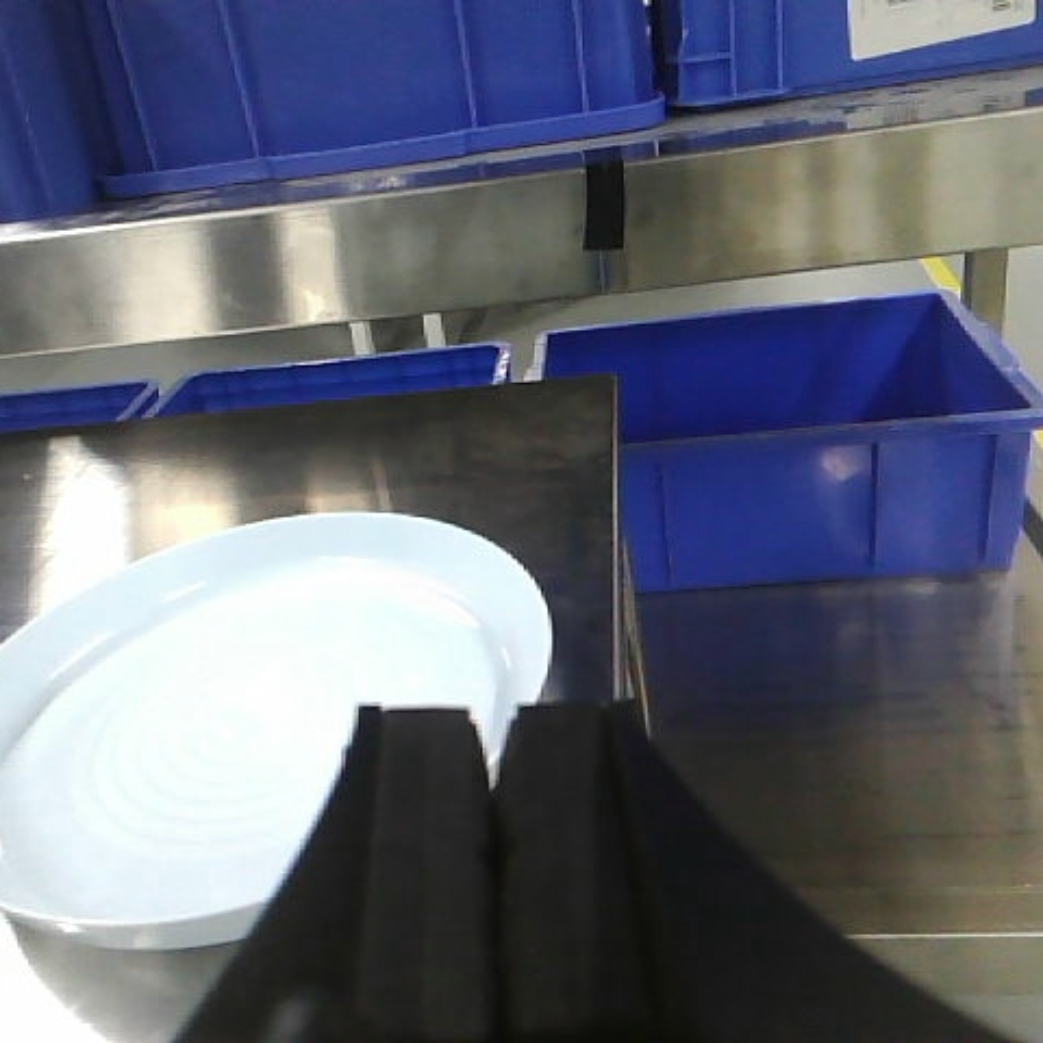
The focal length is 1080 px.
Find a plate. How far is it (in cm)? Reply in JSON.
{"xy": [124, 776], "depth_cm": 32.5}
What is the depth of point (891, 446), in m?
1.04
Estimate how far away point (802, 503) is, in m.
1.07
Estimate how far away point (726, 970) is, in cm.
7.3
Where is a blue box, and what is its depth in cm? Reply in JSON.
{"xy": [231, 92], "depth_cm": 63.7}
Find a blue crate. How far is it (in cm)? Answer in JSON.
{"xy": [844, 440], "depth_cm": 103.4}
